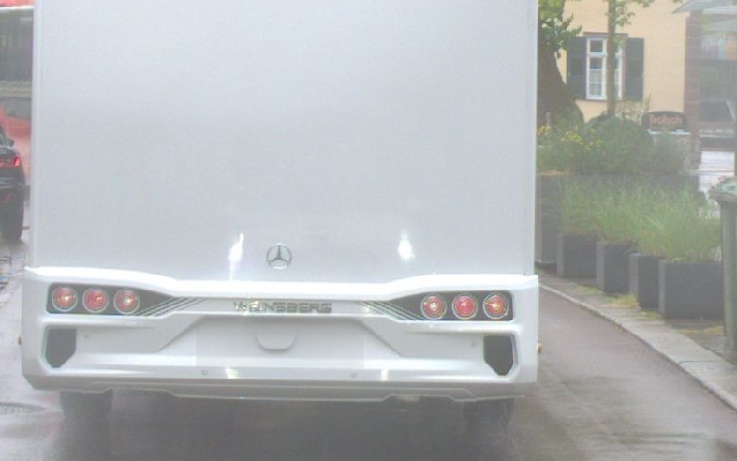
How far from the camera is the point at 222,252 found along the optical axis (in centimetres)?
1366

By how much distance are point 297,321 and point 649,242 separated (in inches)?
534

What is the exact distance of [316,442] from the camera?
44.5ft

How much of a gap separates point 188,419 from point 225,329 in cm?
41

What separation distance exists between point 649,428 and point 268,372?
107 inches

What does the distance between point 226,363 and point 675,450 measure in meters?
2.38

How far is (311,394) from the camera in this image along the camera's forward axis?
44.5 feet

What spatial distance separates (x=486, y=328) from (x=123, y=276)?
1.55 m

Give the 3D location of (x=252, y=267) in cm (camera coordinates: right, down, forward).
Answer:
(-49, 16, 1362)

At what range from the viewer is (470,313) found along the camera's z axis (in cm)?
1358

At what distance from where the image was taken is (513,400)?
13.6 metres

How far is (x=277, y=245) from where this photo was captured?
536 inches

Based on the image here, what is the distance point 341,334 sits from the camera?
13.6m

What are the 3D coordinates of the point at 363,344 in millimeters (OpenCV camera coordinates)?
(-18, 475, 13478)

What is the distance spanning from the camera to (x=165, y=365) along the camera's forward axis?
13.6 metres

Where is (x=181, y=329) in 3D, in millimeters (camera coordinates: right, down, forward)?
(-789, 413, 13549)

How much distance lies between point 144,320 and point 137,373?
8.8 inches

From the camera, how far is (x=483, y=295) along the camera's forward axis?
44.4 feet
